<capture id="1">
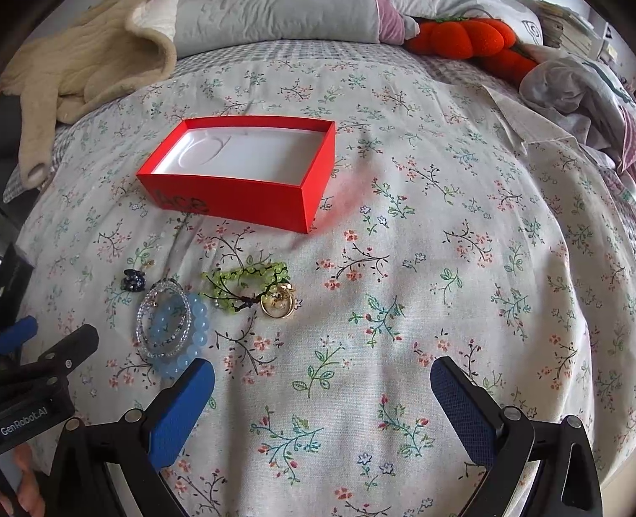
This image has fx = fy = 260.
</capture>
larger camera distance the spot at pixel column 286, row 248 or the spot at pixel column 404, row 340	spot at pixel column 286, row 248
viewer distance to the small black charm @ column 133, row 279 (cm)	19
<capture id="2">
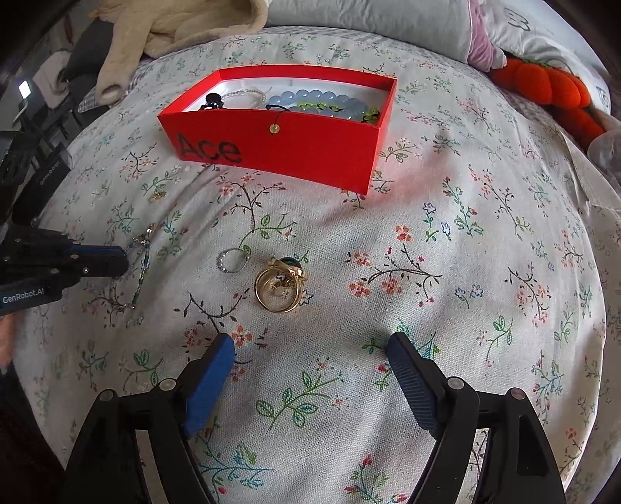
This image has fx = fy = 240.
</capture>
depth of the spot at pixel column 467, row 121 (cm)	23
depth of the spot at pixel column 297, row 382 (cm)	11
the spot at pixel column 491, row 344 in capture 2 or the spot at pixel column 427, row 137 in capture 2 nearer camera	spot at pixel column 491, row 344 in capture 2
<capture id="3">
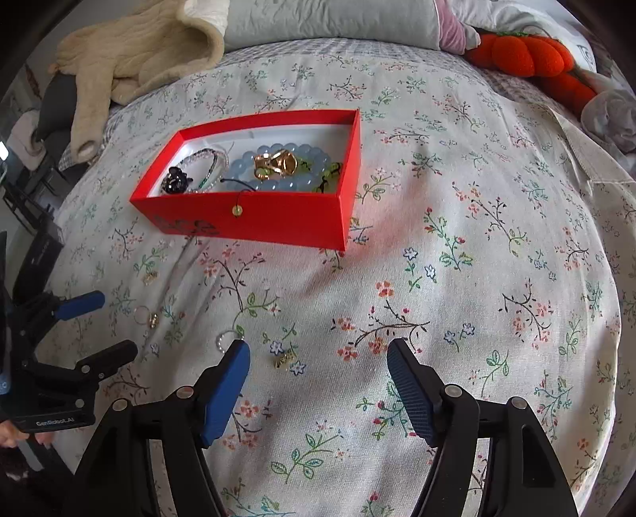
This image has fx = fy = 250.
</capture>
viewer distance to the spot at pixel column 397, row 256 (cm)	15
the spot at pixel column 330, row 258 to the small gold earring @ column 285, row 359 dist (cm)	7
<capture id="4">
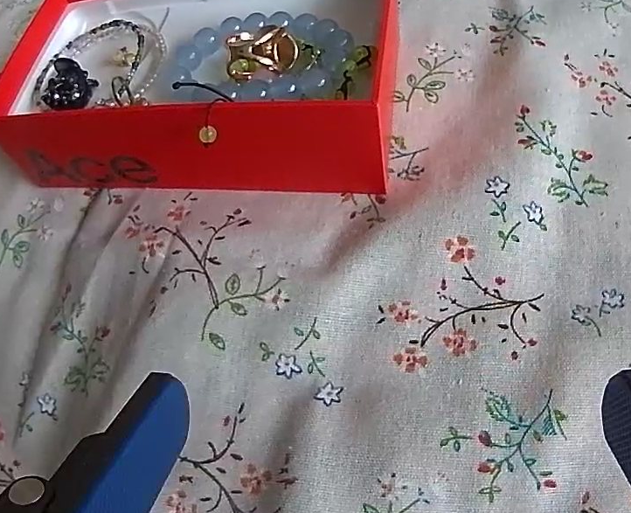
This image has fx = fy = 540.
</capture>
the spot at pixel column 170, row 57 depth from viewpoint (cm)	22
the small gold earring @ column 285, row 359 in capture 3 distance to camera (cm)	14
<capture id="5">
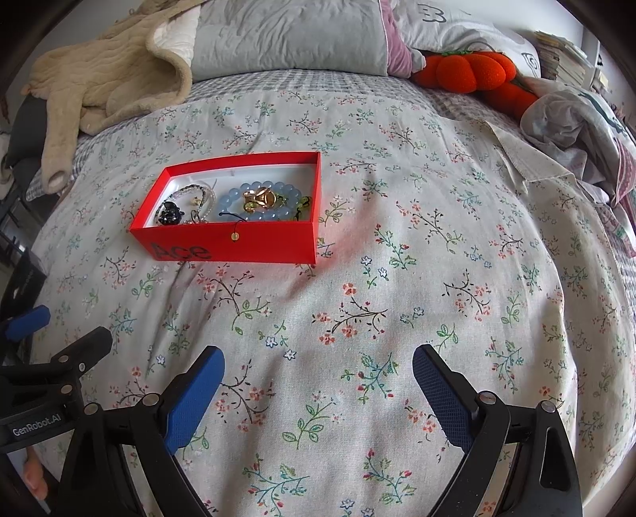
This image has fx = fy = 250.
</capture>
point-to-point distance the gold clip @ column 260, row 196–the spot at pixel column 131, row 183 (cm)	29
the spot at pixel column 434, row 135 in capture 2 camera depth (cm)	19
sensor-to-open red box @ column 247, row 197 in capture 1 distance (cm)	20
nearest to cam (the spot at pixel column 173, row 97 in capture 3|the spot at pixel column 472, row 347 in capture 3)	spot at pixel column 472, row 347 in capture 3
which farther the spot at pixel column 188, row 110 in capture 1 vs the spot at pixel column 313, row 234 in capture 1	spot at pixel column 188, row 110 in capture 1
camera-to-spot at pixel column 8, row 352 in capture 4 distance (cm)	21
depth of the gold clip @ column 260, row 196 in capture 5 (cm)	19
